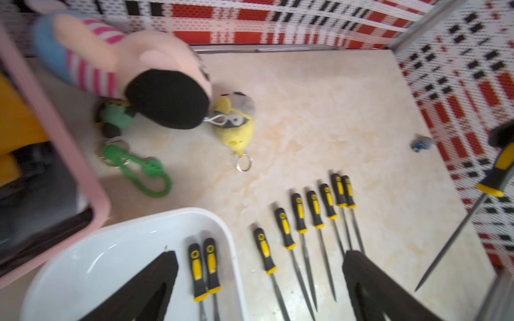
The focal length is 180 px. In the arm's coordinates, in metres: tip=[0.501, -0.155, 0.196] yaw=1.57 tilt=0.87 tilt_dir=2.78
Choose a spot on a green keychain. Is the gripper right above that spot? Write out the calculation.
Green keychain: at (115, 155)
Where the gripper would land: (212, 238)
Offset right in the picture ≈ -0.126 m
Offset up in the picture ≈ 0.094 m
Picture right, in the arm's axes = (cos(yaw), sin(yaw)) = (cos(1.57), sin(1.57)) = (0.001, 1.000)
Picture up, in the arm's axes = (-sin(yaw), cos(yaw)) = (-1.000, 0.001)
Move = offset right * picture right + offset up * picture up = -0.126 * (0.001, 1.000) + 0.094 * (-1.000, 0.001) = (-0.094, -0.126) m
New position = tip + move = (0.501, -0.155) + (-0.094, -0.126) = (0.407, -0.281) m
Length of the move = sqrt((-0.094)^2 + (-0.126)^2) = 0.157 m
Lined up (within 0.02 m)? 0.157 >= 0.02, so no
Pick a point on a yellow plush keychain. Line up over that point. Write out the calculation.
Yellow plush keychain: at (233, 121)
Where the gripper would land: (212, 238)
Offset right in the picture ≈ 0.012 m
Offset up in the picture ≈ 0.147 m
Picture right, in the arm's axes = (cos(yaw), sin(yaw)) = (cos(1.57), sin(1.57)) = (0.001, 1.000)
Picture up, in the arm's axes = (-sin(yaw), cos(yaw)) = (-1.000, 0.001)
Move = offset right * picture right + offset up * picture up = 0.012 * (0.001, 1.000) + 0.147 * (-1.000, 0.001) = (-0.147, 0.012) m
New position = tip + move = (0.501, -0.155) + (-0.147, 0.012) = (0.354, -0.143) m
Length of the move = sqrt((-0.147)^2 + 0.012^2) = 0.147 m
Lined up to begin with (within 0.02 m)? 0.147 >= 0.02, so no
